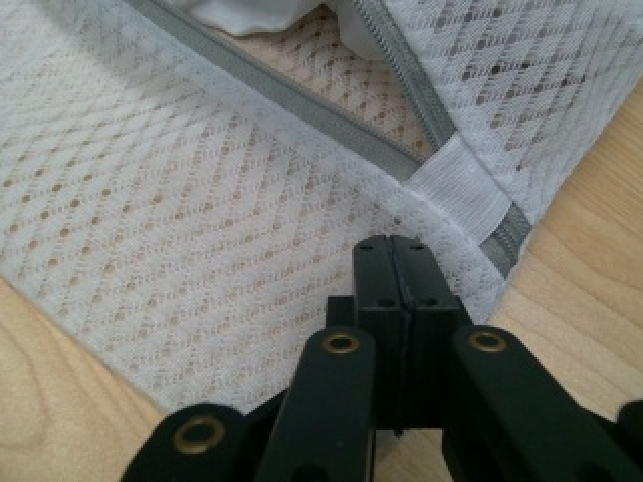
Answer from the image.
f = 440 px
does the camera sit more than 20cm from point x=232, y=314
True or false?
False.

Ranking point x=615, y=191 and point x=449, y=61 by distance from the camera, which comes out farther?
Point x=615, y=191.

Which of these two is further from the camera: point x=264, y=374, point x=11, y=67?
Point x=11, y=67.

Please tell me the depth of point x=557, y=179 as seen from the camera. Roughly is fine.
Approx. 12cm.

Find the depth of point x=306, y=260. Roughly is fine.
Approx. 12cm.

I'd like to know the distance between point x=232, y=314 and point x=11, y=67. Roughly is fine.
Approx. 10cm.

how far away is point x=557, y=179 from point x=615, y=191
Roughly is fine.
Approx. 3cm.

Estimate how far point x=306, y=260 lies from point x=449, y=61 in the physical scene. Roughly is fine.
Approx. 6cm.

